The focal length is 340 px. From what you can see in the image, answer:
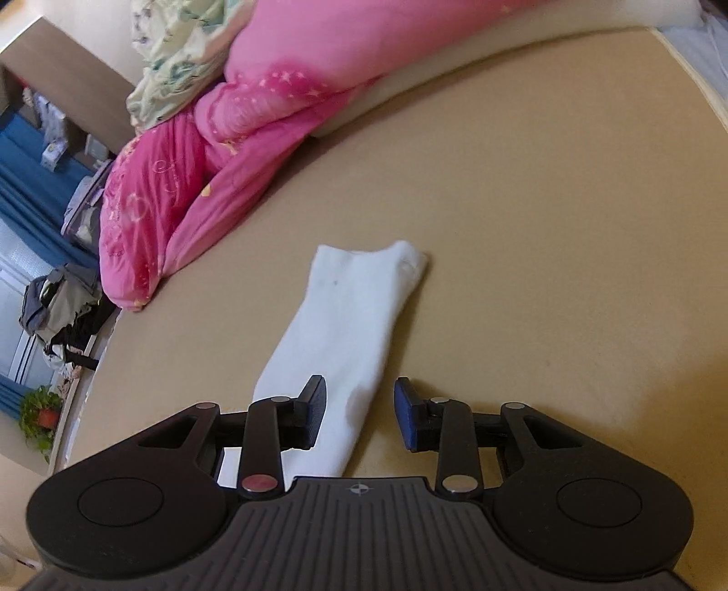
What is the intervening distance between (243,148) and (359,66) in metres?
0.233

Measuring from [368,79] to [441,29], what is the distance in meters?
0.116

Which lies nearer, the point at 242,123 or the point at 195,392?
the point at 195,392

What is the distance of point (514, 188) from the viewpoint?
0.176 metres

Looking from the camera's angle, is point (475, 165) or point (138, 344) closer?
point (475, 165)

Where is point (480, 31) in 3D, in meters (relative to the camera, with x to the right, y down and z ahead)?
(0.129, -0.299, 0.269)

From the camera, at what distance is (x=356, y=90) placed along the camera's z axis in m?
0.375

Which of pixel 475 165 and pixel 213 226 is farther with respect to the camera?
pixel 213 226

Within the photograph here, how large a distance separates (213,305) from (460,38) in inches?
17.04

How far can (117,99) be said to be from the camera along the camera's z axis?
4.705ft

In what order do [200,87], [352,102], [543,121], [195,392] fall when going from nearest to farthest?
[543,121] < [195,392] < [352,102] < [200,87]

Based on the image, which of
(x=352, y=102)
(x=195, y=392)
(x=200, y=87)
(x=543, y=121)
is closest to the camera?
(x=543, y=121)

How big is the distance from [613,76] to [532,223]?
0.168m

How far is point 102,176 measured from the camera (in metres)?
1.556

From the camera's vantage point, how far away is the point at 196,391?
306mm

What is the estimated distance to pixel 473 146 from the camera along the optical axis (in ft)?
0.723

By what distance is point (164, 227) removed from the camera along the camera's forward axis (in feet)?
2.179

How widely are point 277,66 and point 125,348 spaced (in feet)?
2.575

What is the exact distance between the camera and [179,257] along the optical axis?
2.144ft

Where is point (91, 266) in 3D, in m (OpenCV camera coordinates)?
(-1.967, -0.264, 1.874)

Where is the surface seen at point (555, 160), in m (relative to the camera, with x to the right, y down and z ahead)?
(0.113, -0.084, 0.165)

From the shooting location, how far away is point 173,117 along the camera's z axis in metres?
0.611

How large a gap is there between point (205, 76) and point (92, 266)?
6.989 feet
